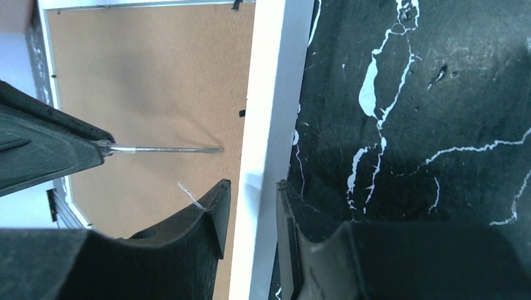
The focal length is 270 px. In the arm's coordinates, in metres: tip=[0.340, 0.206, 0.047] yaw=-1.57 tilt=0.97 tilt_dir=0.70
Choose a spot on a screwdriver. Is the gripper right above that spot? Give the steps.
Screwdriver: at (109, 148)
Spot straight below the gripper: (262, 181)
Error right in the picture ~ -0.077 m
Error up in the picture ~ 0.017 m
Picture right, in the arm's axes = (cos(yaw), sin(yaw)) = (cos(-1.57), sin(-1.57)) = (0.001, -1.000)
Picture up, in the arm's axes = (-sin(yaw), cos(yaw)) = (1.000, 0.001)
Move = error right * picture right + error up * picture up = -0.077 * (0.001, -1.000) + 0.017 * (1.000, 0.001) = (0.017, 0.077) m
Target = tip + move = (0.340, 0.206) + (0.017, 0.077) = (0.357, 0.283) m
Distance to move = sqrt(0.017**2 + 0.077**2) = 0.079 m
Lined up (within 0.02 m)? 0.079 >= 0.02, so no
